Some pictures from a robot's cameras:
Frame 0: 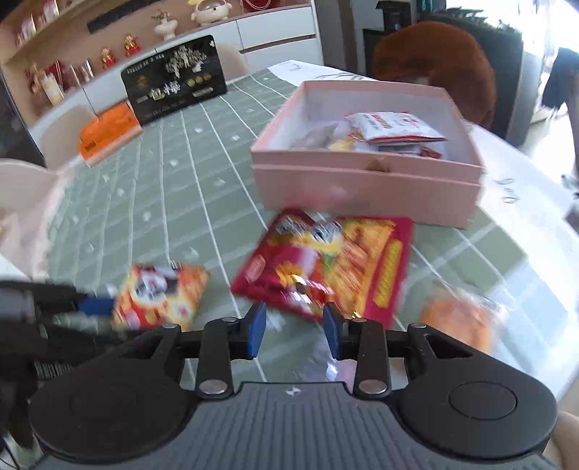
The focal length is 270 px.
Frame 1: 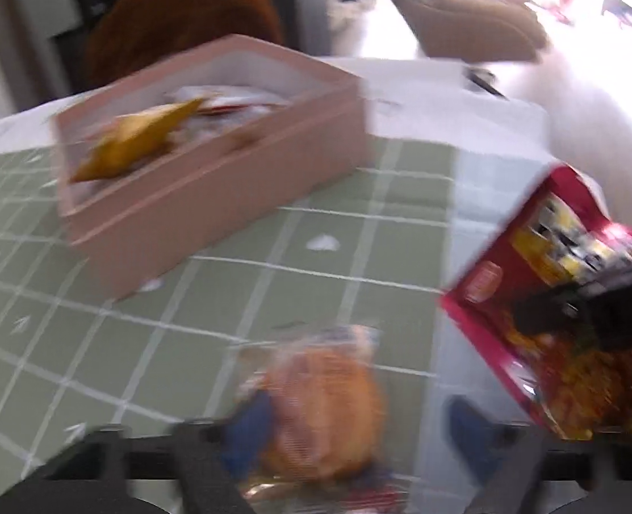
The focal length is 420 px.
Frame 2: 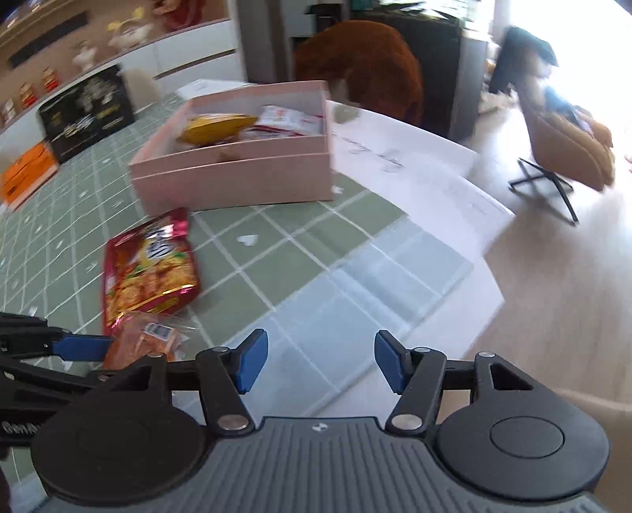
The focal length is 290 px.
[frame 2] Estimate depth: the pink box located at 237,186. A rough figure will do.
255 millimeters
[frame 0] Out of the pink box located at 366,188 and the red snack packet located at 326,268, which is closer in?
the red snack packet
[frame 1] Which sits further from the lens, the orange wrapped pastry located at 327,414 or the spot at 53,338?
the spot at 53,338
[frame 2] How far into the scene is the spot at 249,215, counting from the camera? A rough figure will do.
264 millimeters
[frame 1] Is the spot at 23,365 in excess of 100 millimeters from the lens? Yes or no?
yes
